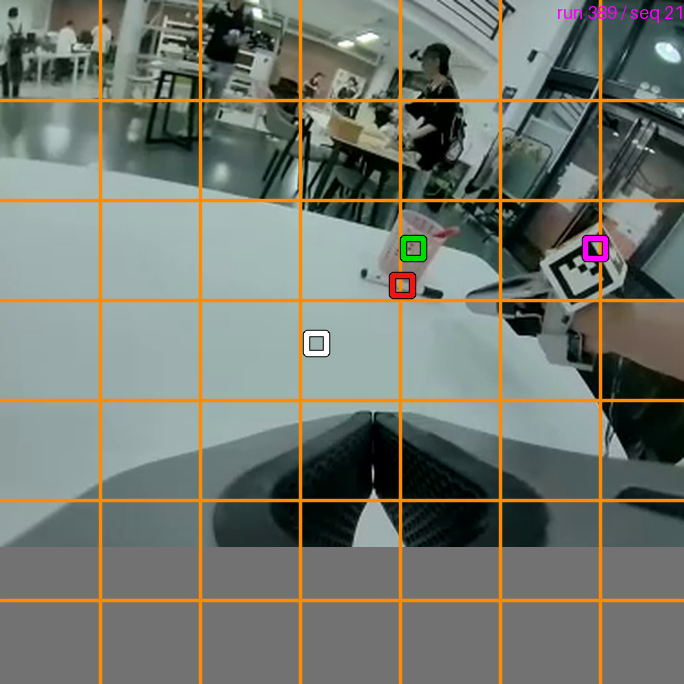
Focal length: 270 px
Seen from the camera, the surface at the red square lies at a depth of 44cm.
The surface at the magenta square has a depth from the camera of 21cm.
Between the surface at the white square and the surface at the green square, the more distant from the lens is the surface at the green square.
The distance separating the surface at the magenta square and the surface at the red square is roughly 28cm.
